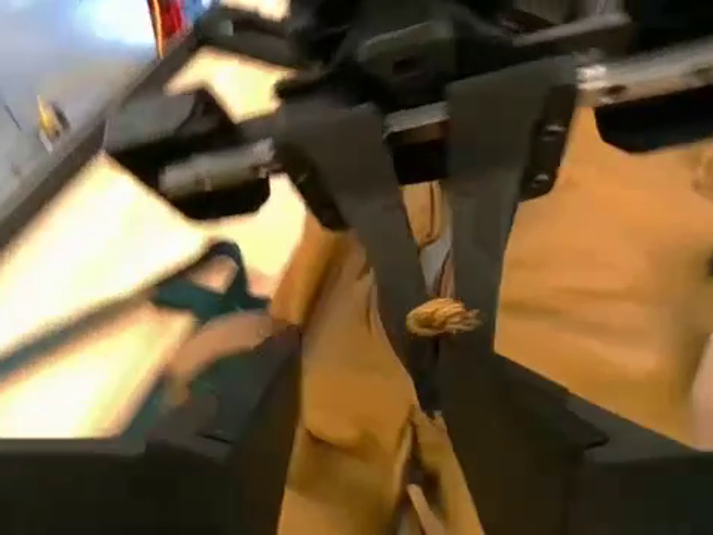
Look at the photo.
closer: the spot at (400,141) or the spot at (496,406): spot at (496,406)
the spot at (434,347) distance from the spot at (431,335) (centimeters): 0.4
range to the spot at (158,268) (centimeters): 40.2
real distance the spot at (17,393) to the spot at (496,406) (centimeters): 36.7
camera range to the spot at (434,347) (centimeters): 12.9
